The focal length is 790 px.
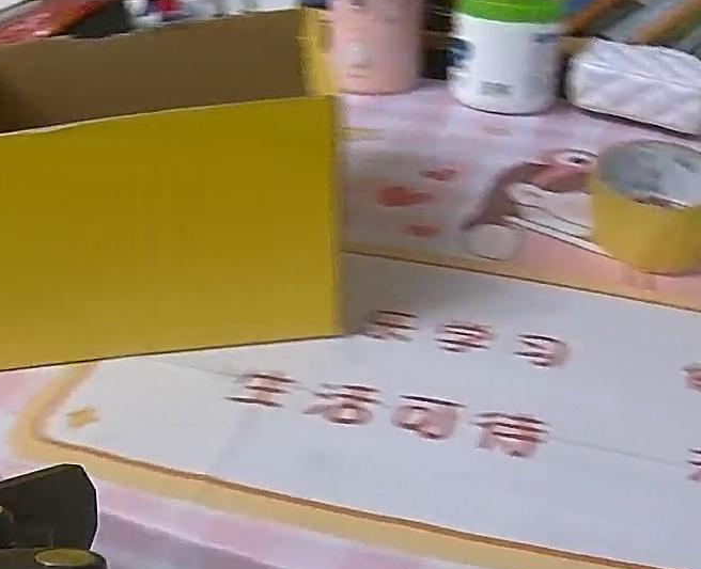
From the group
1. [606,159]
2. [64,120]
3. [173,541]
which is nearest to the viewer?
[173,541]

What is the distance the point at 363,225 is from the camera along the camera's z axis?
505 mm

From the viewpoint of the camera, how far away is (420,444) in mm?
327

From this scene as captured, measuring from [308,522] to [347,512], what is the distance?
1.6cm

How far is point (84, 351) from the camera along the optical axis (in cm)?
38.1

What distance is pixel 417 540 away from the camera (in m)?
0.281

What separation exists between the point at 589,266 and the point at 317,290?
0.572 ft

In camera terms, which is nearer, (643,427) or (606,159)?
(643,427)

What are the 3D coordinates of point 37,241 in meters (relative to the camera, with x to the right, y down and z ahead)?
(-0.144, -0.024, 0.348)

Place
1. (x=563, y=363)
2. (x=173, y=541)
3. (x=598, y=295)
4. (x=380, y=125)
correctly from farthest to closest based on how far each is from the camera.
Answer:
(x=380, y=125), (x=598, y=295), (x=563, y=363), (x=173, y=541)

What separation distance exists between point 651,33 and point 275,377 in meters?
0.616

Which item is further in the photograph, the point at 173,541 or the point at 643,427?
the point at 643,427

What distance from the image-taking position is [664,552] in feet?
0.883

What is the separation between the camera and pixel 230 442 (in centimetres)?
33.1

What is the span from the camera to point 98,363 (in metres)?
0.383

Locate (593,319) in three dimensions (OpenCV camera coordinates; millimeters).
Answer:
(128, 17, 409)

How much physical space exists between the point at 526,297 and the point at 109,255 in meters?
0.218

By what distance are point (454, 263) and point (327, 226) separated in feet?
0.399

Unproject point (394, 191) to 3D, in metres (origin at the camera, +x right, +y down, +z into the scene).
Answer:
(0.029, -0.064, 0.548)

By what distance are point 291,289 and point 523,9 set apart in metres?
0.406

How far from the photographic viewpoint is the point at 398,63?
739 mm

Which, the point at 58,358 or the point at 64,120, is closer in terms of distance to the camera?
the point at 58,358

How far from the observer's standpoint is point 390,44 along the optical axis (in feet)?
2.391
